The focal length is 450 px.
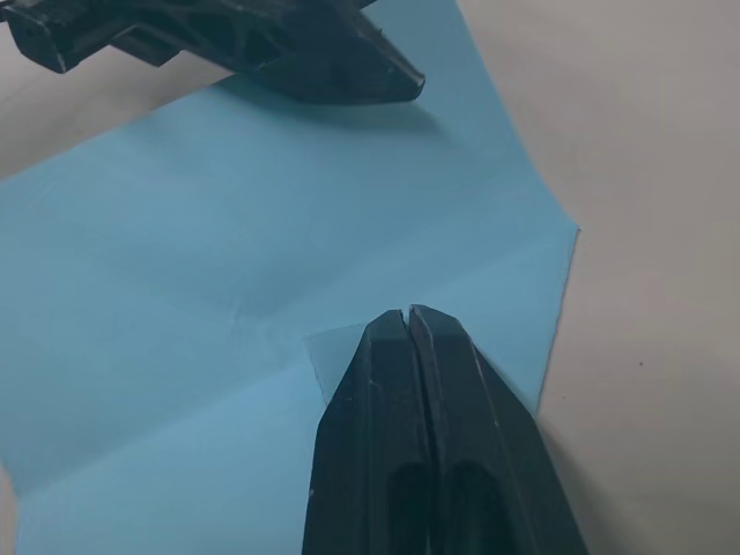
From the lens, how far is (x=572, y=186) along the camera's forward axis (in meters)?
0.117

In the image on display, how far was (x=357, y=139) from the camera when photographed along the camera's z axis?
124mm

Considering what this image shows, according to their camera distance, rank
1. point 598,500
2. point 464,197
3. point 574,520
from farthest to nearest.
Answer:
point 464,197, point 598,500, point 574,520

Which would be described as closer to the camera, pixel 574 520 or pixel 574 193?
pixel 574 520

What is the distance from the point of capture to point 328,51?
10.7 centimetres

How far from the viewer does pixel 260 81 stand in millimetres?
115

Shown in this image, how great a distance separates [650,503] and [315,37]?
121 millimetres

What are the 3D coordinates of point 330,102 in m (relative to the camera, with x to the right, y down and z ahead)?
(-0.010, -0.044, 0.116)

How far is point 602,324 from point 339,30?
90 mm

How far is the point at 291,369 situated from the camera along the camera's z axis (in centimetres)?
10.1

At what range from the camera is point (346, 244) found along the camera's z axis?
11.5 centimetres

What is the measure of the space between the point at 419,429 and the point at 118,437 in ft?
0.256

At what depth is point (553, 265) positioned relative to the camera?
107 millimetres

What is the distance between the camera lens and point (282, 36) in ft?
0.346

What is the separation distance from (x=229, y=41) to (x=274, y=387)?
8.4cm

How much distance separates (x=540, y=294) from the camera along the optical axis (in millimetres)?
104

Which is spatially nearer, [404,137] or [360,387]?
[360,387]

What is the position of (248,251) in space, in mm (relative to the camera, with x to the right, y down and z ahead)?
(-31, -6, 114)

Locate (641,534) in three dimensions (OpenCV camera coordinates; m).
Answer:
(0.050, 0.048, 0.083)

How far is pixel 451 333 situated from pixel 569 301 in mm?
43

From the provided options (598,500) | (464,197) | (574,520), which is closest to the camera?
(574,520)

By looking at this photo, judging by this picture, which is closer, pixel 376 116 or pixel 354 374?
pixel 354 374
